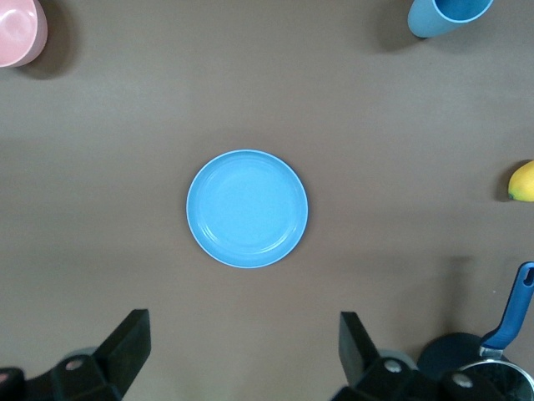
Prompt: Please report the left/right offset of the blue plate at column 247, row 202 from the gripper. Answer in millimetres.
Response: 22 left

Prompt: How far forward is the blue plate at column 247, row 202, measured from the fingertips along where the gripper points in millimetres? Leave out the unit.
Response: 381

